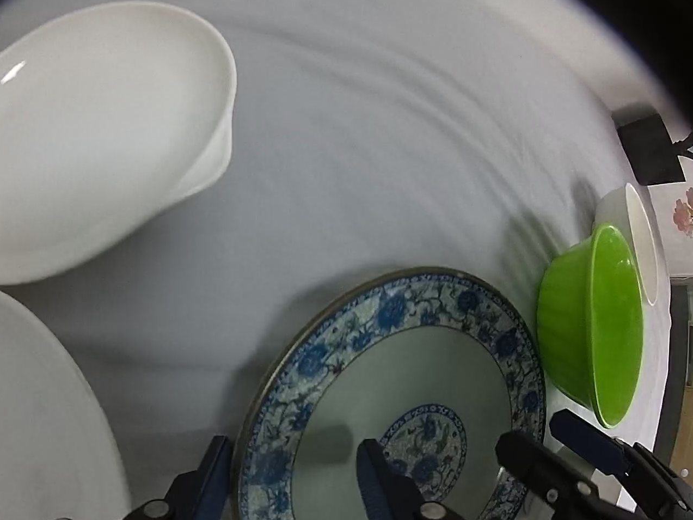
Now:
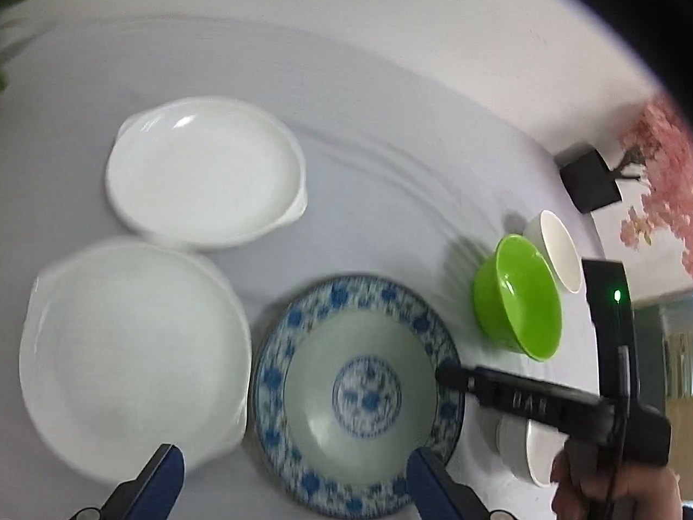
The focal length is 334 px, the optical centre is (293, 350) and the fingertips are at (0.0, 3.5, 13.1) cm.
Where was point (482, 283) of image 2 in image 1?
[556, 296]
